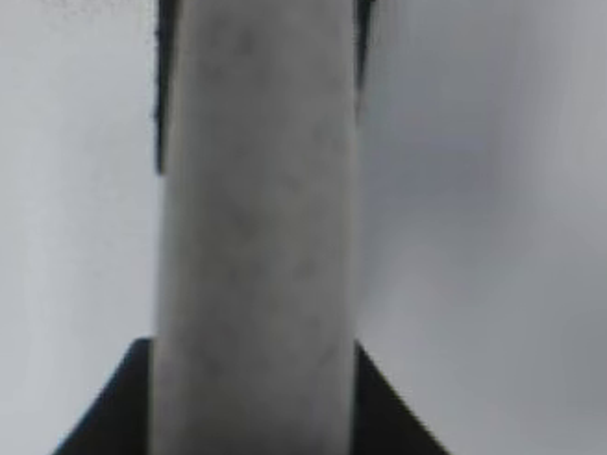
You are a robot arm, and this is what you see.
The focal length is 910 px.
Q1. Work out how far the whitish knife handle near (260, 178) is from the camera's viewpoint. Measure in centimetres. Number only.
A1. 8.2

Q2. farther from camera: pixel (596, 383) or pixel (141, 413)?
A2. pixel (596, 383)

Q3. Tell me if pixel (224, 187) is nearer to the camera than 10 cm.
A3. Yes

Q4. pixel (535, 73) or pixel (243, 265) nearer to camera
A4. pixel (243, 265)

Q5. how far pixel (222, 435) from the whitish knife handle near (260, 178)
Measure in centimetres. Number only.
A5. 2.3

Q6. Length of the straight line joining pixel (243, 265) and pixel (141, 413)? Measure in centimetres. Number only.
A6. 2.4

